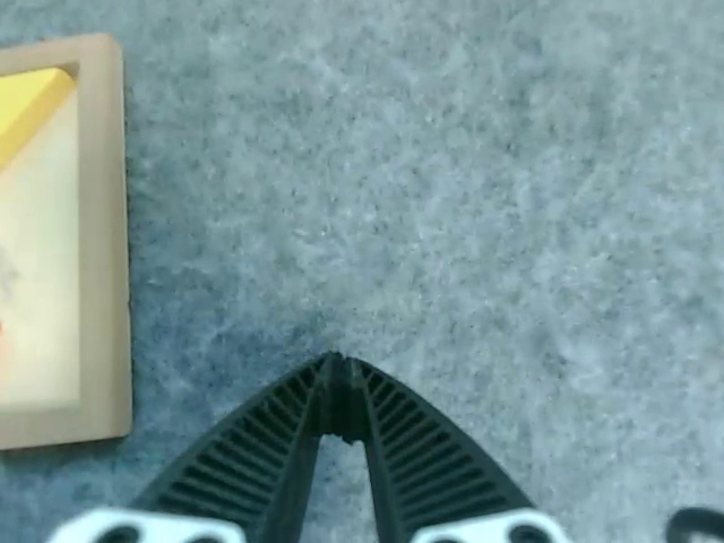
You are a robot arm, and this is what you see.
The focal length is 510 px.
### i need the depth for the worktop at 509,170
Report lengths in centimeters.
Approximately 14.6 centimeters.

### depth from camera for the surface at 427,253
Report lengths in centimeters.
Approximately 14.4 centimeters.

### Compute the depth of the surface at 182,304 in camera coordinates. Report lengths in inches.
Approximately 5.8 inches.

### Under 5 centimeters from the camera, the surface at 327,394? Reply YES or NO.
NO.

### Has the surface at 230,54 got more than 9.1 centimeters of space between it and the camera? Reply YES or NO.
YES.

